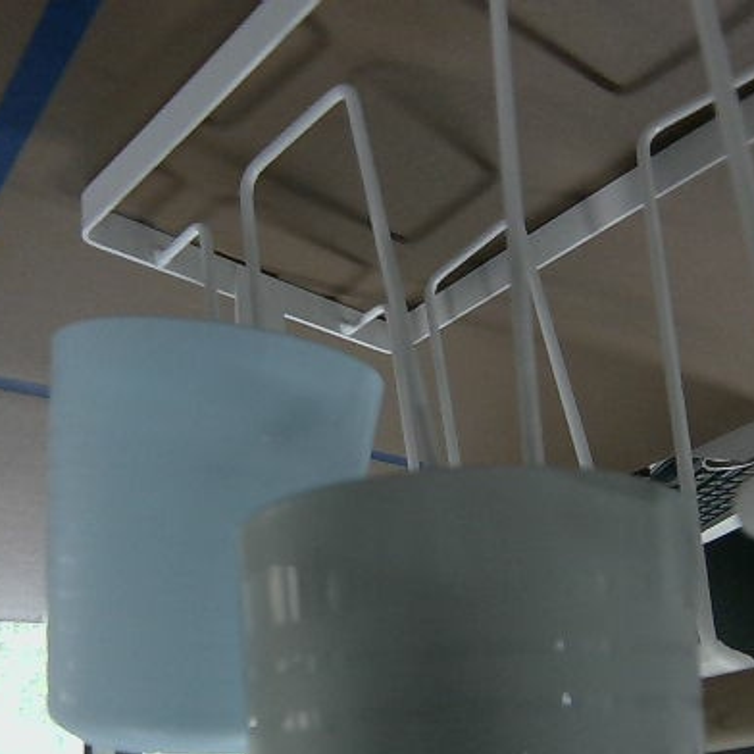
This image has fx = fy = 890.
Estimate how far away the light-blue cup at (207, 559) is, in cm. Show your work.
Physical span ≈ 8.3 cm
Endpoints: (199, 752), (219, 324)
Apparent span = sqrt((219 - 199)^2 + (752 - 324)^2) = 428 px
Depth = focal length * physical span / apparent span = 890 * 8.3 / 428 = 17.3 cm
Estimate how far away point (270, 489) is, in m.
0.18
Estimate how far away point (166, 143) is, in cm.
23.4
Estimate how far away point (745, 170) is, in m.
0.13
